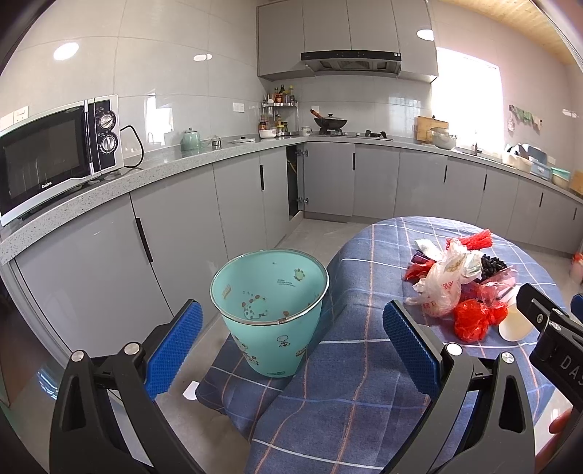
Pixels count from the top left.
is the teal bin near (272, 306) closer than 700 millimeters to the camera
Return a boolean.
true
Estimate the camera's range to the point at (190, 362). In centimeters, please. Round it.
Roughly 78 centimeters.
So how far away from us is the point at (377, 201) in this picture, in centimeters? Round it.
I'd estimate 185 centimeters.
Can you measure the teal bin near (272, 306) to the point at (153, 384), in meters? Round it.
Close to 0.50 meters.
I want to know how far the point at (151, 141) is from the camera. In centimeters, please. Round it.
Maybe 102 centimeters.
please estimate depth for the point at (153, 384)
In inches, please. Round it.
2 inches or so.
